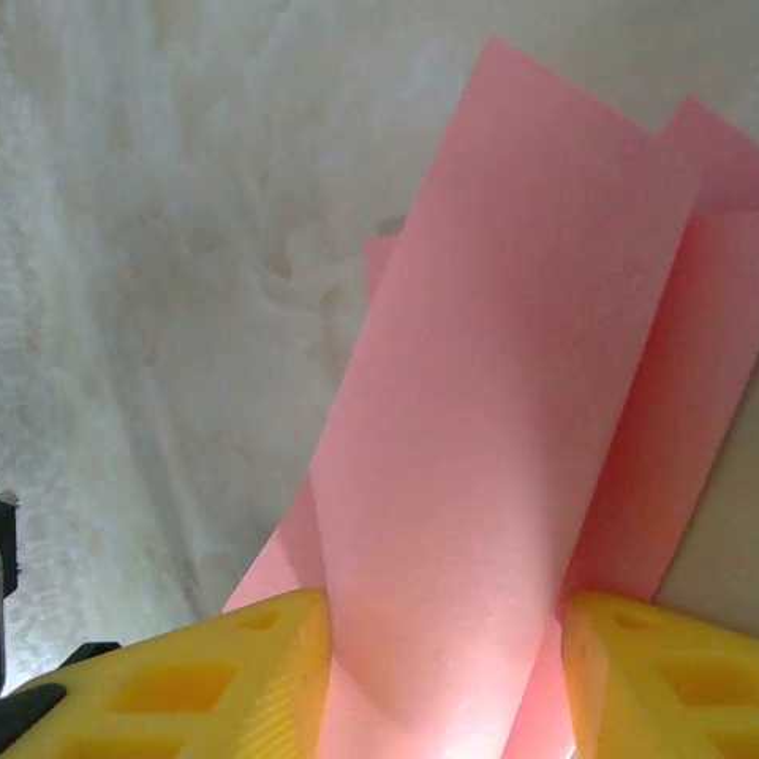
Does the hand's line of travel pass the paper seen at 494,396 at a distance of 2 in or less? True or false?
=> true
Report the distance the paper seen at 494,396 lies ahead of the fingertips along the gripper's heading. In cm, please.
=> roughly 1.2 cm
